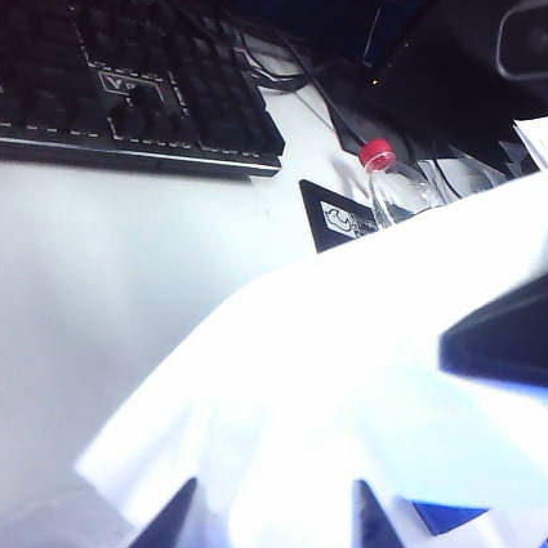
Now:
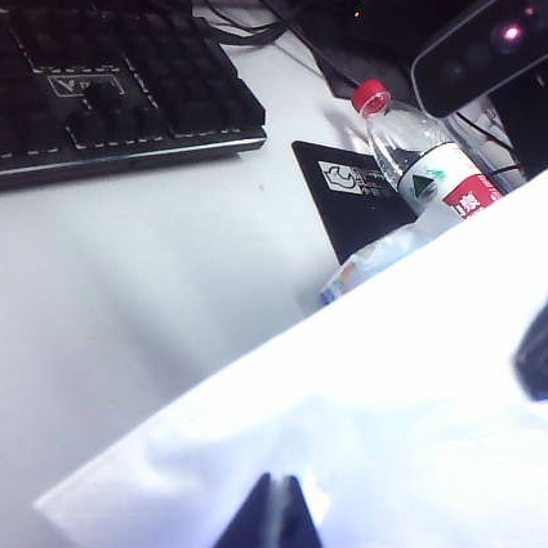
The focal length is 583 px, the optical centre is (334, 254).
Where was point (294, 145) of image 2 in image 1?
[301, 183]
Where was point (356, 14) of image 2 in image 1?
[374, 82]
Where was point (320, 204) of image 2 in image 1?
[317, 239]
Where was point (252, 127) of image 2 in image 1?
[270, 155]
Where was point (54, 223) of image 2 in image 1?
[79, 201]
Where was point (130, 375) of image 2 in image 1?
[125, 349]
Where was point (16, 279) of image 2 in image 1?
[36, 241]
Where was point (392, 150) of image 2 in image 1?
[389, 205]
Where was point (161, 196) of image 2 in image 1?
[177, 199]
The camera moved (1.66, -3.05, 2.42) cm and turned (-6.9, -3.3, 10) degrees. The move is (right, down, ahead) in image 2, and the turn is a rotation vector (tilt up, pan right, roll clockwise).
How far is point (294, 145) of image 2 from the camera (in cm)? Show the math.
In image 1: (301, 183)
Lens distortion: small
Without the rotation = (301, 183) rotated by (6.9, 3.3, -10) degrees = (316, 115)
Shift in y = 115 − 145 = -30 px
Pixels from centre = 115 − 254 = -139 px
Depth = (focal length × move down − pixels from centre × move ahead) ÷ shift = (583 × (-3.05) − (-139) × 2.42) ÷ (-30) = (-1778.15 − (-336.38)) ÷ (-30) = -1441.77 ÷ (-30) = 48.1 cm
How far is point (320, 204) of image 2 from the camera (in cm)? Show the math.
In image 1: (317, 239)
Lens distortion: small
Without the rotation = (317, 239) rotated by (6.9, 3.3, -10) degrees = (342, 169)
Shift in y = 169 − 204 = -35 px
Pixels from centre = 169 − 254 = -85 px
Depth = (focal length × move down − pixels from centre × move ahead) ÷ shift = (583 × (-3.05) − (-85) × 2.42) ÷ (-35) = (-1778.15 − (-205.7)) ÷ (-35) = -1572.45 ÷ (-35) = 44.9 cm
